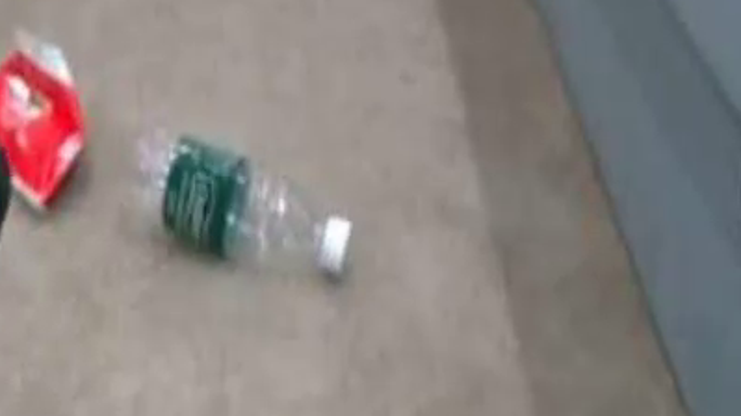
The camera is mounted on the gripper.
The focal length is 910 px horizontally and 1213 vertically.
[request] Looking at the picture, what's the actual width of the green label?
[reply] 6.1 centimeters
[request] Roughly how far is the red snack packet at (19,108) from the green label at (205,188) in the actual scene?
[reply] 20.0 centimeters
